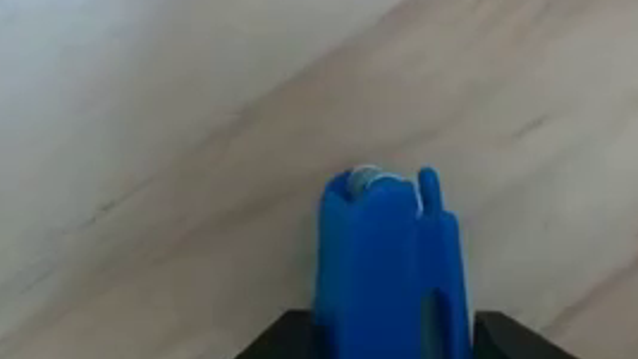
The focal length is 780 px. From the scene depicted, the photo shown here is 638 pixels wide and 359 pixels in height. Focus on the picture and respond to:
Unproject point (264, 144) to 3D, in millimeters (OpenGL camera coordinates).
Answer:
(-8, 5, -108)

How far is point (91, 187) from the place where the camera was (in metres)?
0.105

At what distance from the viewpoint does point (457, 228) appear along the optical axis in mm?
104

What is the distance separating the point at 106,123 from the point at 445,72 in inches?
1.88

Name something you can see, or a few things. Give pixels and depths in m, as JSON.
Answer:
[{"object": "small blue stapler", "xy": [393, 326], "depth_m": 0.097}]

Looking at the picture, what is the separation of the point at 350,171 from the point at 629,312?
0.169 feet

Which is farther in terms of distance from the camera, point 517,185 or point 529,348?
point 517,185

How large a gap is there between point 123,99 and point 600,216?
73mm

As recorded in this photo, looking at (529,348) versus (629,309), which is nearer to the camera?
(529,348)

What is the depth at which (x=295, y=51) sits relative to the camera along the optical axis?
0.107 metres

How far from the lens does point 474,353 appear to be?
0.102m

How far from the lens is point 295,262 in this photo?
111mm

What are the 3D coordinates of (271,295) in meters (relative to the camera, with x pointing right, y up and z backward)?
(-0.007, -0.017, -0.111)

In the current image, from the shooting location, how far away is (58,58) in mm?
103

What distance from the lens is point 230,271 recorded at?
11.0cm

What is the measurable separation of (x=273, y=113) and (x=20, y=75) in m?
0.034

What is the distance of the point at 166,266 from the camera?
108 millimetres
